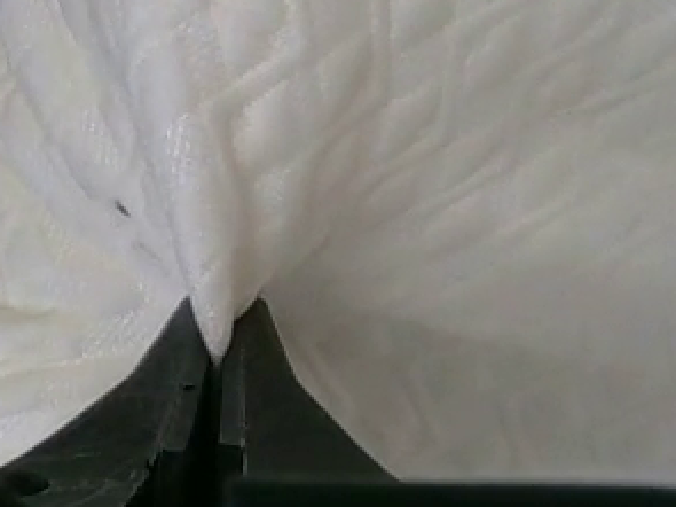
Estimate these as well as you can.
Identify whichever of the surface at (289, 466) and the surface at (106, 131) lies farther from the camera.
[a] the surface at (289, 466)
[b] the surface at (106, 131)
[b] the surface at (106, 131)

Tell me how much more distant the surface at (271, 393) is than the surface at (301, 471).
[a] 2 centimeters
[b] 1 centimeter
[a] 2 centimeters

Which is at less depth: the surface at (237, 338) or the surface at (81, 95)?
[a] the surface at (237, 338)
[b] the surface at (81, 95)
[a] the surface at (237, 338)

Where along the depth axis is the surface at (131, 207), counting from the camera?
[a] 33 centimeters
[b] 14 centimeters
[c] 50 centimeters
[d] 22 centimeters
[b] 14 centimeters

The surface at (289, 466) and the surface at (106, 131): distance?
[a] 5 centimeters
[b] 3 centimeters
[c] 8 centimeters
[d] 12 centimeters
[c] 8 centimeters

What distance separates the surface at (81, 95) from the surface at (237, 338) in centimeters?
5 centimeters

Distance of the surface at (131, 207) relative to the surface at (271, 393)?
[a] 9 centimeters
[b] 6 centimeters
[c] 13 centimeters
[b] 6 centimeters

